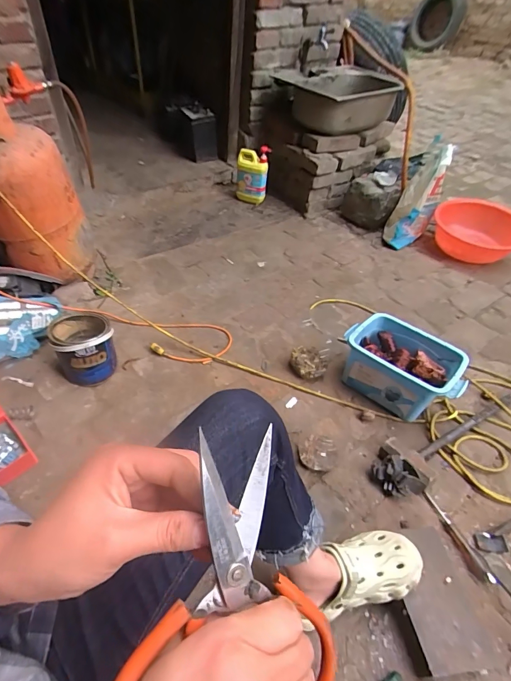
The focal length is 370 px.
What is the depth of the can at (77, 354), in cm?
104.7
